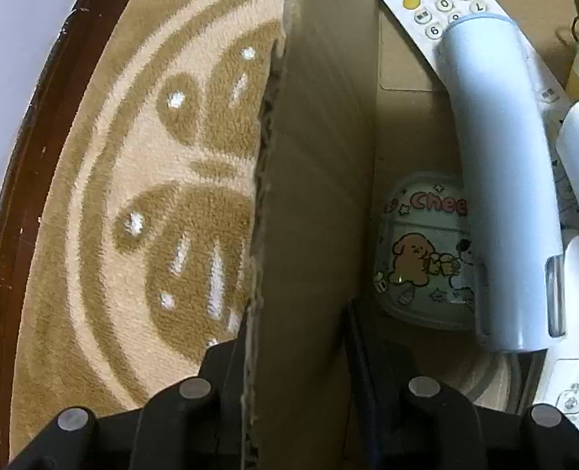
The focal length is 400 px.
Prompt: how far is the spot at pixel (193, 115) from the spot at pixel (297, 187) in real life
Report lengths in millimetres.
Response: I get 162 millimetres.

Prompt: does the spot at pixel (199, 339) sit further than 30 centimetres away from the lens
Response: no

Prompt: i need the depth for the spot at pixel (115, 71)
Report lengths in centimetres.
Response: I'd estimate 25.2 centimetres.

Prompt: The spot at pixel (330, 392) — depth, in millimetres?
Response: Depth: 121 millimetres.

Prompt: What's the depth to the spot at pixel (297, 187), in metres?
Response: 0.080 metres.

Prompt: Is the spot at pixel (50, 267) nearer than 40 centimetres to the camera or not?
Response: yes

